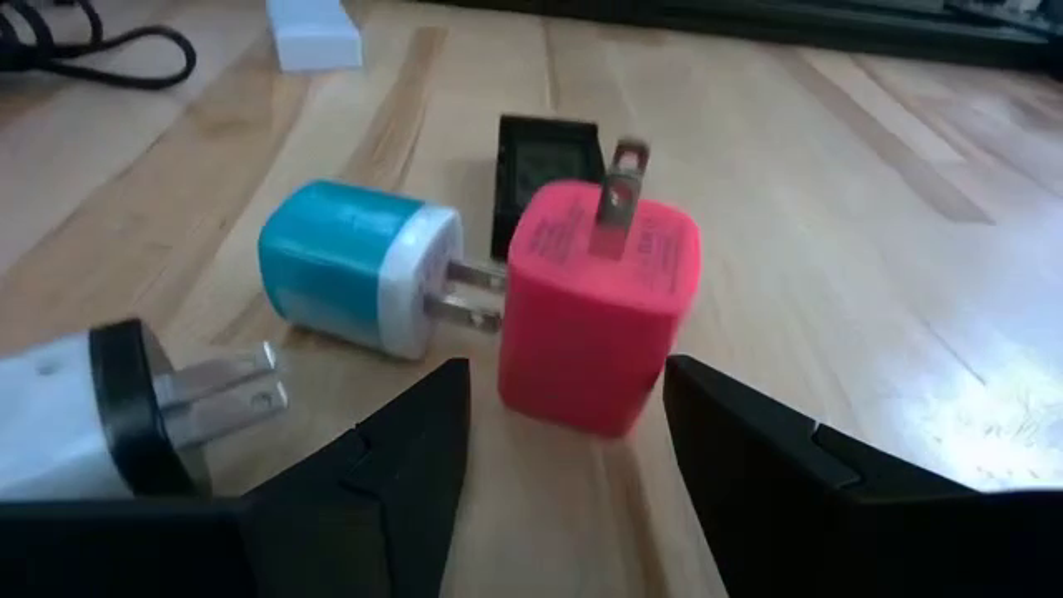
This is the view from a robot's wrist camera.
> How far from the teal-and-white plug at (359,264) is the white plug at (100,414)? In centimeters, please. Round it.
Going straight from the white plug at (100,414) to the teal-and-white plug at (359,264) covers 5cm.
> The pink plug cube — how wide is it in reality? In centimeters, please. Round it.
The physical width of the pink plug cube comes out to 3cm.
